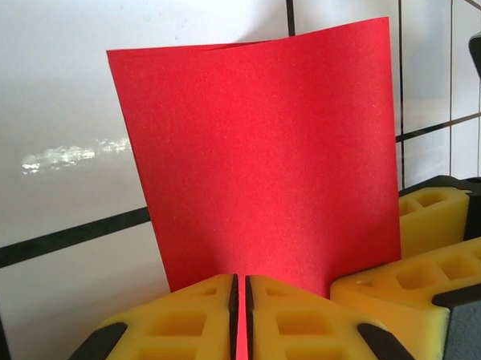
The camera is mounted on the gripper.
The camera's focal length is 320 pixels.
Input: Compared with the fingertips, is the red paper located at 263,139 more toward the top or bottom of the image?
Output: top
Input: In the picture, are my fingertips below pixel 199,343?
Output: no
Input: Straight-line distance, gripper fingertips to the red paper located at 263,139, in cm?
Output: 4.5 cm
